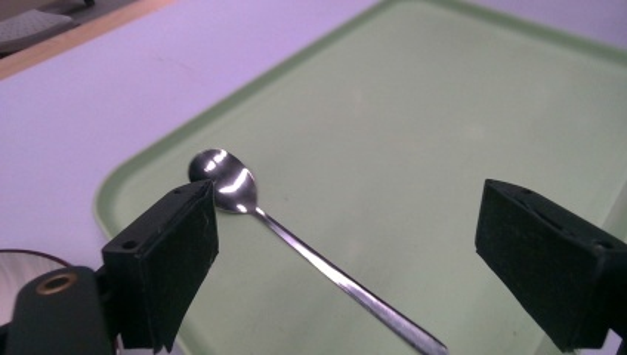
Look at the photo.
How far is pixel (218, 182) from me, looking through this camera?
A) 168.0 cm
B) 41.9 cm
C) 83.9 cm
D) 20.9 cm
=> D) 20.9 cm
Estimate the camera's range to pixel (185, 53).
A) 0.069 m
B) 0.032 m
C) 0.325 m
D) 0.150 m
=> C) 0.325 m
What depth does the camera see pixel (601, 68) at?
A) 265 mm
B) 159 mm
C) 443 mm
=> A) 265 mm
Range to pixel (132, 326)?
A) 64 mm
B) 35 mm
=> A) 64 mm
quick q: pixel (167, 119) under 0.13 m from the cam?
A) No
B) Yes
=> A) No
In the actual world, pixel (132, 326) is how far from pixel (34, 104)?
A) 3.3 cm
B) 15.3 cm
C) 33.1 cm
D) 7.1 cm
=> C) 33.1 cm
